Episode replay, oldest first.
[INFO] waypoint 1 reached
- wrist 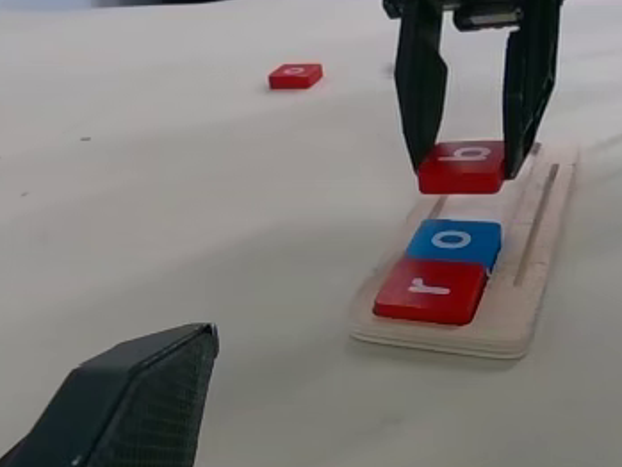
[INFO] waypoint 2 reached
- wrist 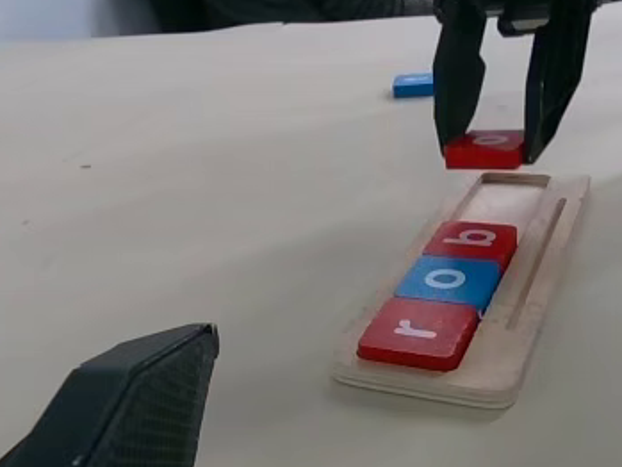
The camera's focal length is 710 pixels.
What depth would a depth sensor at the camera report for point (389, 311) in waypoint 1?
240 millimetres, roughly.

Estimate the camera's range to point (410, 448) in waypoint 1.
Depth: 188 millimetres.

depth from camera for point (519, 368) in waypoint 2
Roughly 197 millimetres from the viewpoint.

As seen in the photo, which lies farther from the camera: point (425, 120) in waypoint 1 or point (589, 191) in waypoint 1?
Point (589, 191) in waypoint 1, by depth.

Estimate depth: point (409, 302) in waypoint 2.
Maybe 230 millimetres.

